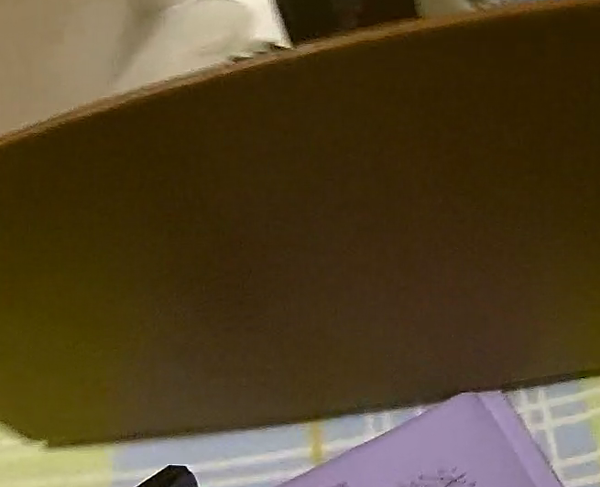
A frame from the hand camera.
Measured from the camera, the spot at [216, 237] is 5 inches away.
The camera is separated from the spot at [121, 303] by 6 inches.
The range from the camera to the spot at [202, 34] is 12 inches.
Measured from the camera, the spot at [134, 459] sits behind the spot at [423, 199] by 4 inches.
The range from the camera to the spot at [538, 216] is 5 inches.
